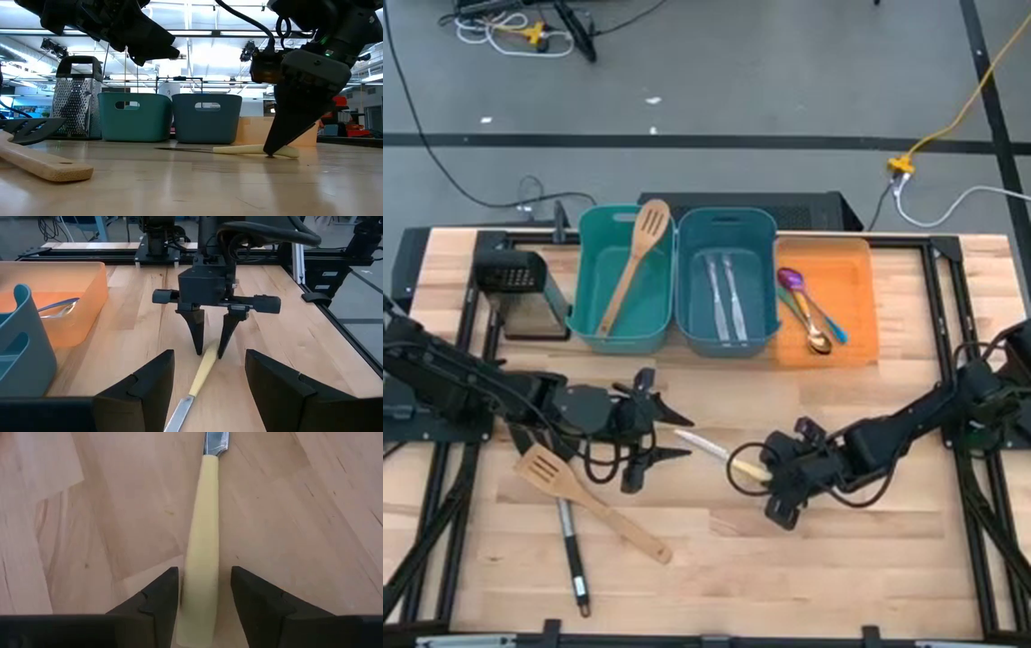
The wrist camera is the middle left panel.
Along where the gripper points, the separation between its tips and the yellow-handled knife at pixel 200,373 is 14.1cm.
